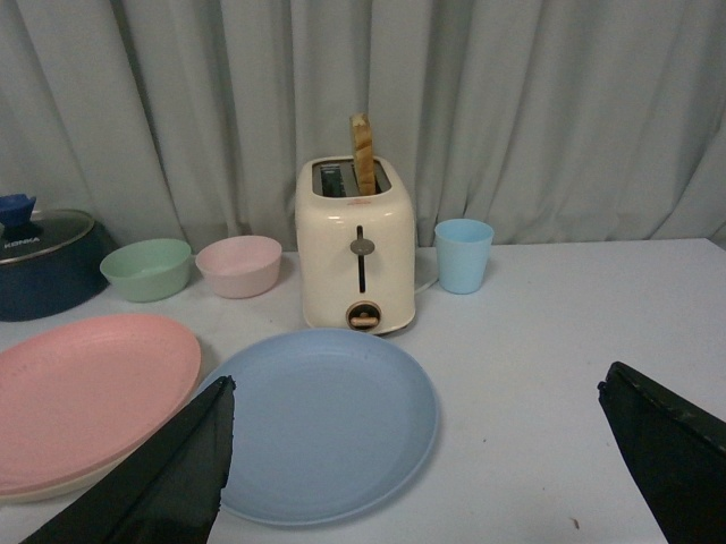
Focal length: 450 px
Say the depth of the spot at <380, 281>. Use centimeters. The camera is 48.8 centimeters from the spot at <380, 281>.
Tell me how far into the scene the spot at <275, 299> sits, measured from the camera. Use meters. About 0.619 meters.
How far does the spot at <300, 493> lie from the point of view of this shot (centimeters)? The spot at <300, 493> sits about 35.9 centimeters away.
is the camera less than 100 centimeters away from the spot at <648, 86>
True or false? True.
